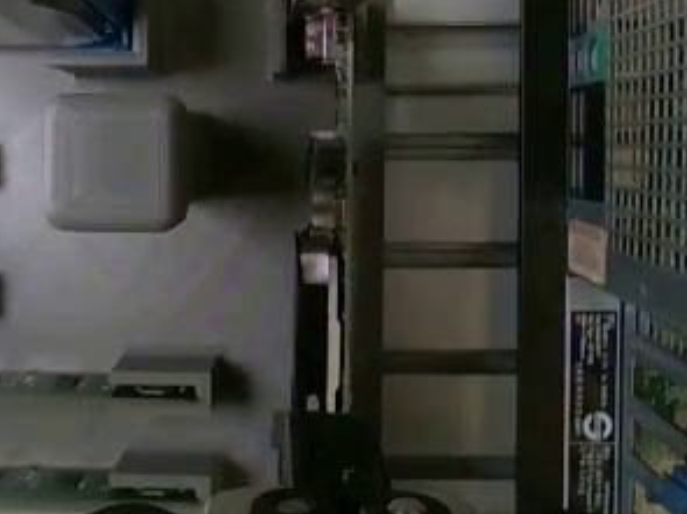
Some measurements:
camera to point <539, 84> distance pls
Approximately 31.7 centimeters.
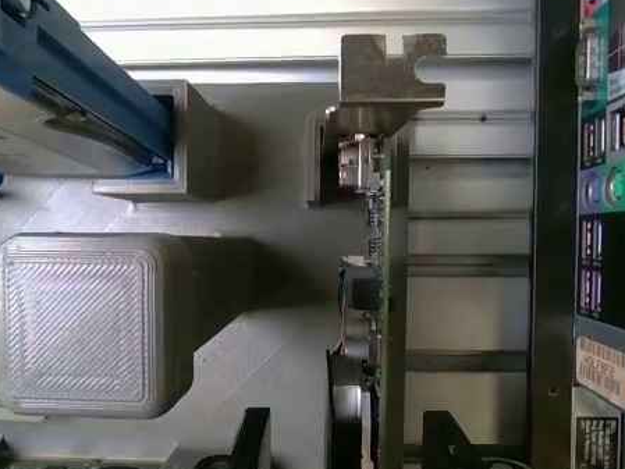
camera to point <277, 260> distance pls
Approximately 22.1 centimeters.
